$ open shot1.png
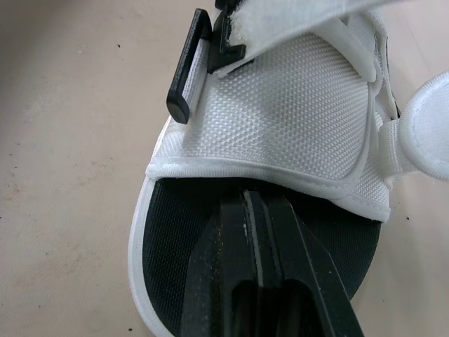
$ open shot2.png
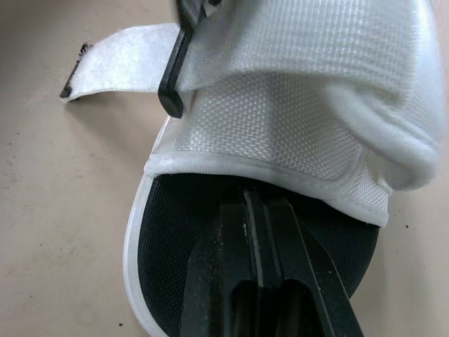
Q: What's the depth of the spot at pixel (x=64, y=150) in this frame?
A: approx. 11.2 centimetres
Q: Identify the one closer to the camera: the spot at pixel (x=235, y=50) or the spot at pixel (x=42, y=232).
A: the spot at pixel (x=235, y=50)
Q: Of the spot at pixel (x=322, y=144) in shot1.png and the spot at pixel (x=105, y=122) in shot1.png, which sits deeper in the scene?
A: the spot at pixel (x=105, y=122) in shot1.png
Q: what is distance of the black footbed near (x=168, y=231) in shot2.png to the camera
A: approx. 9.0 centimetres
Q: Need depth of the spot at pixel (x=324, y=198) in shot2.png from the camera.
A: approx. 9.2 centimetres
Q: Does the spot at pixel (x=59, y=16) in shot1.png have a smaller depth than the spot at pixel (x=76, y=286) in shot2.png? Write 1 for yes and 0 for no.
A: 0
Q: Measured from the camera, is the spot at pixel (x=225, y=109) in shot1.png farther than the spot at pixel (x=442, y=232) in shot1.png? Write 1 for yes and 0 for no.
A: 0
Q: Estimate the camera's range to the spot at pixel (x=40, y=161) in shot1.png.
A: approx. 10.9 centimetres
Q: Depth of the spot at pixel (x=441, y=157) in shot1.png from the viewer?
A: approx. 10.0 centimetres
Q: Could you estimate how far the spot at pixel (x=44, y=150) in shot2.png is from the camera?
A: approx. 11.0 centimetres
